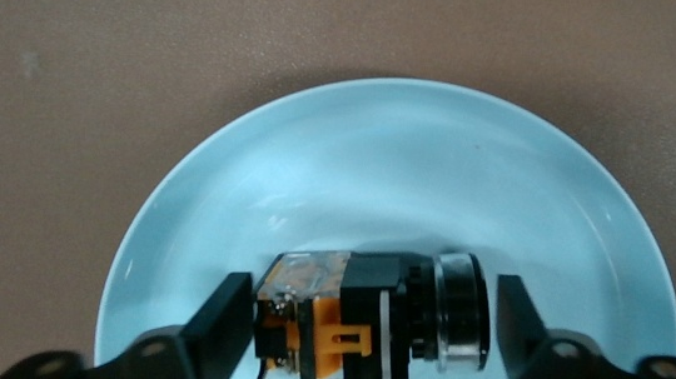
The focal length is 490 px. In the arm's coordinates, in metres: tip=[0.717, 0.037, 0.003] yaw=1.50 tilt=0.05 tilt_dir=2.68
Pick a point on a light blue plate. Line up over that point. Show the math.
Light blue plate: at (413, 165)
Going straight down, the gripper lands at: (374, 307)
Error right in the image ≈ 0.015 m
Error up in the image ≈ 0.048 m
Image right, in the arm's axes = (cos(yaw), sin(yaw)) = (cos(1.50), sin(1.50)) = (0.071, 0.997)
Image up, in the arm's axes = (-sin(yaw), cos(yaw)) = (-0.997, 0.071)
Move = error right · image right + error up · image up = 0.015 · (0.071, 0.997) + 0.048 · (-0.997, 0.071) = (-0.047, 0.018) m
New position = tip + move = (0.717, 0.037) + (-0.047, 0.018) = (0.670, 0.055) m
Length of the move = √((-0.047)² + 0.018²) = 0.050 m
Lined up to begin with (within 0.02 m)? 0.050 ≥ 0.02, so no
